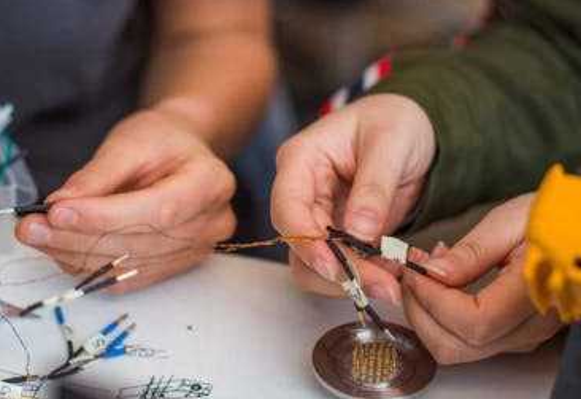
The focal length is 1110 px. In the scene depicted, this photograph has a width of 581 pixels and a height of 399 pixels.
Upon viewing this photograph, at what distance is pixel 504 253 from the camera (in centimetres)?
67

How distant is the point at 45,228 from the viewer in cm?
72

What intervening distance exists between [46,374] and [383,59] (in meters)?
0.39

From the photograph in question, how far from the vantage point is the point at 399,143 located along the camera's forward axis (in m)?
0.74

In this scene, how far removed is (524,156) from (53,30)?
0.43 m

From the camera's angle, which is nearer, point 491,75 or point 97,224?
point 97,224

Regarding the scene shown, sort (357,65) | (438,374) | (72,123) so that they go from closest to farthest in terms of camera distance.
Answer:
(438,374), (72,123), (357,65)

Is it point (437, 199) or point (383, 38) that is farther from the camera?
point (383, 38)

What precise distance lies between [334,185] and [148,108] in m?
0.31

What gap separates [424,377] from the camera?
66 cm

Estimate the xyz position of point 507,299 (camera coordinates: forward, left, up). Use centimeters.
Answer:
(63, -12, -6)

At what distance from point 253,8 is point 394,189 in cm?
46

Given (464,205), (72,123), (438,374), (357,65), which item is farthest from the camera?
(357,65)

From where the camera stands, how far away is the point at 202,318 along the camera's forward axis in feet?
2.37

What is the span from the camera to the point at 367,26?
2.52 m

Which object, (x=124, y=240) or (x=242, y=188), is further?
(x=242, y=188)

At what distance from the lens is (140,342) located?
702 millimetres

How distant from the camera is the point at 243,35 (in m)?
1.12

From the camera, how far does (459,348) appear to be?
65 cm

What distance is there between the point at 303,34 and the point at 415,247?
1861 mm

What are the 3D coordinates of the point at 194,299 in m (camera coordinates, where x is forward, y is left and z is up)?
(0.74, 0.06, -0.07)

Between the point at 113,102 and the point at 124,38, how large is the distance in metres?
0.07

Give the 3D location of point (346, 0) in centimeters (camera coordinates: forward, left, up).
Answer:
(235, -12, 42)
